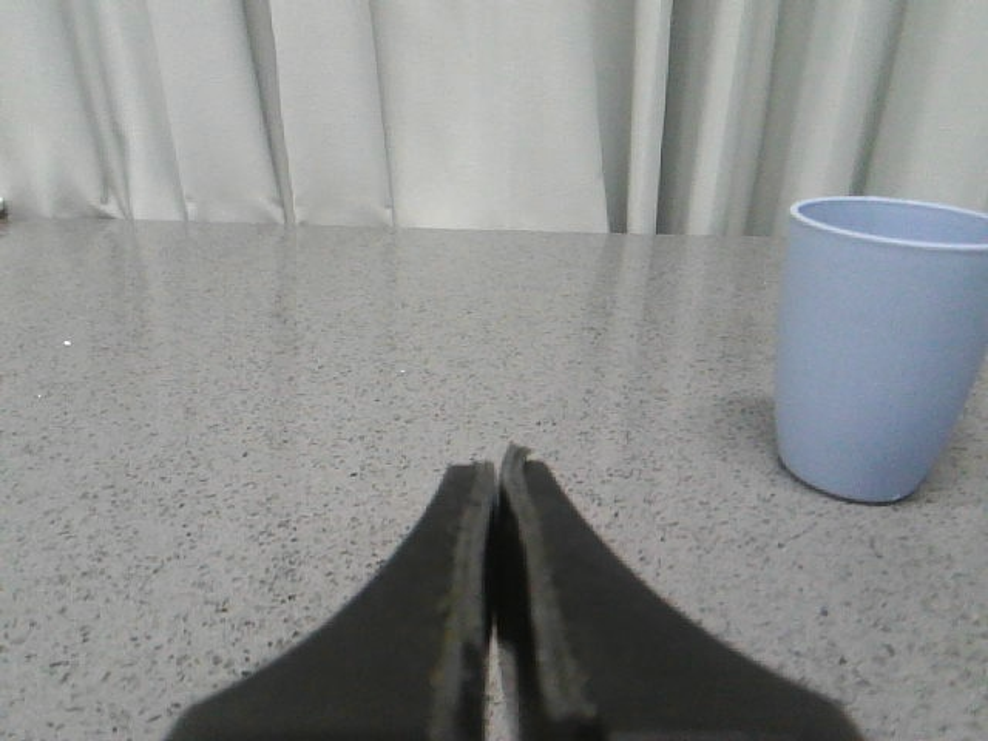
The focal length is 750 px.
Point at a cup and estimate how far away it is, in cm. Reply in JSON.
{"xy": [883, 307], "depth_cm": 25.5}
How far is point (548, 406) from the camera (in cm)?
36.1
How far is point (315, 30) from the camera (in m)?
0.602
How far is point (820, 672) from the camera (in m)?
0.215
